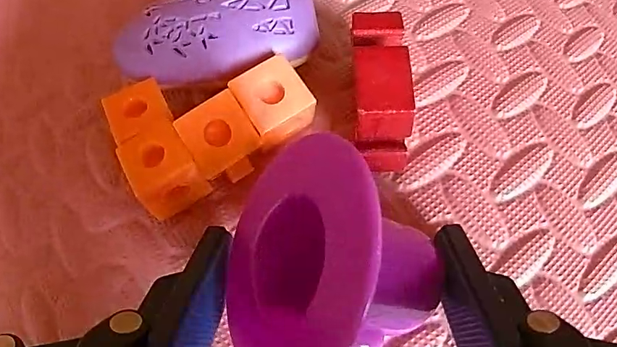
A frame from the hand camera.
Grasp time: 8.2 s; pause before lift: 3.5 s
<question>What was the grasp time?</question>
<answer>8.2 s</answer>
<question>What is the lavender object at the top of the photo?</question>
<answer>It is a smooth, rounded lavender piece with dark markings on it, though exactly what it is isn't clear.</answer>
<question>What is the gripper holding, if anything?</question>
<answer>The gripper is holding a purple spool-shaped object.</answer>
<question>Guess the length of the red wooden notched block near (380, 90). (in centimeters)</question>
<answer>Estimated 4.8 cm.</answer>
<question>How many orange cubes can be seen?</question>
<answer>Four orange cubes</answer>
